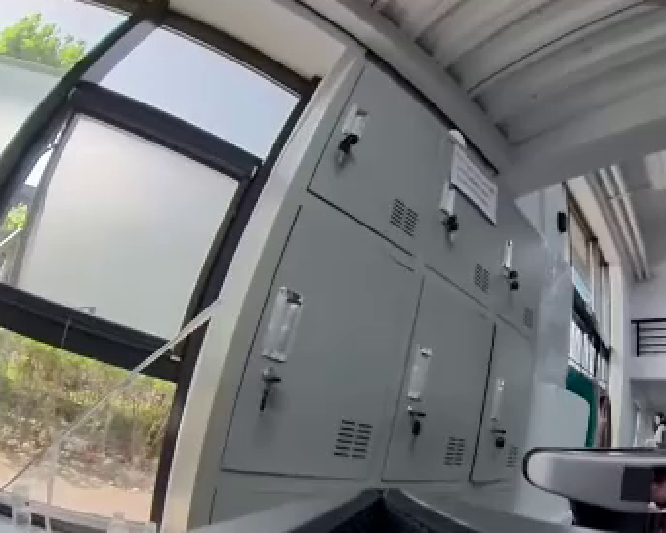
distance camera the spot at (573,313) 3064 millimeters
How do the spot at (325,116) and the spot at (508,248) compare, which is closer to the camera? the spot at (325,116)
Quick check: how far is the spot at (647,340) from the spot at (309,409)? 7500 millimeters
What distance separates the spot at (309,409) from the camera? 417 millimeters
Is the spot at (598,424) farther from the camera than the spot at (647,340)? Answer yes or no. no
